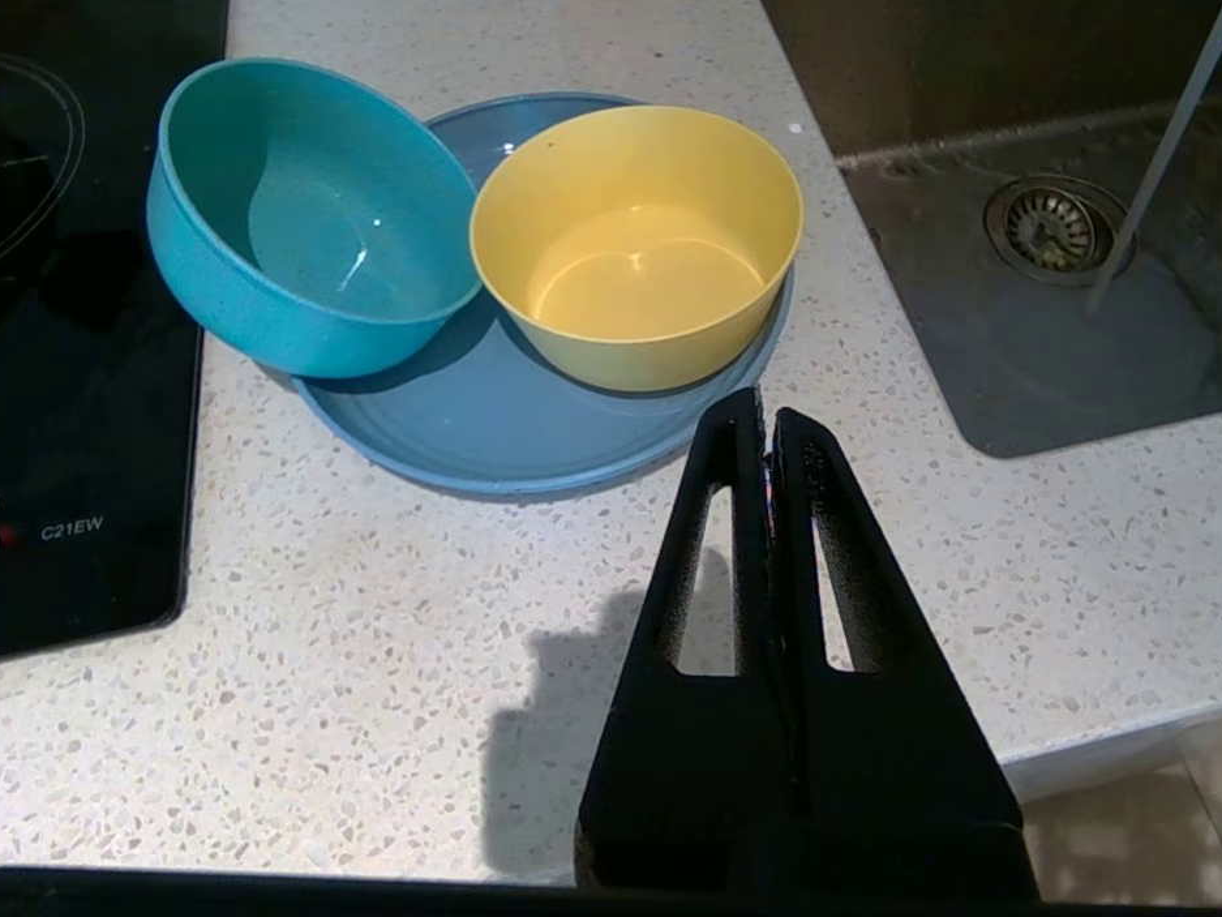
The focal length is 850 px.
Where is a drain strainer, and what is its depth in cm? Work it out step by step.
Location: (1054, 214)
Opposite edges: (988, 200), (1109, 250)
Span in the image = √((1109 - 988)² + (250 - 200)²) = 131 px
True span ≈ 9.1 cm
Depth = focal length × true span / span in the image = 850 × 9.1 / 131 = 59.0 cm
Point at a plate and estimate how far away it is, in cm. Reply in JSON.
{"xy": [474, 419], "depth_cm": 31.5}
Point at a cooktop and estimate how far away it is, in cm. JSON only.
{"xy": [16, 328], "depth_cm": 34.8}
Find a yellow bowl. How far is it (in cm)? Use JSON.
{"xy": [637, 214], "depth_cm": 34.8}
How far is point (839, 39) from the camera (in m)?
0.573
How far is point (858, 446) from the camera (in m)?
0.319
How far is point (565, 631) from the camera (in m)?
0.285
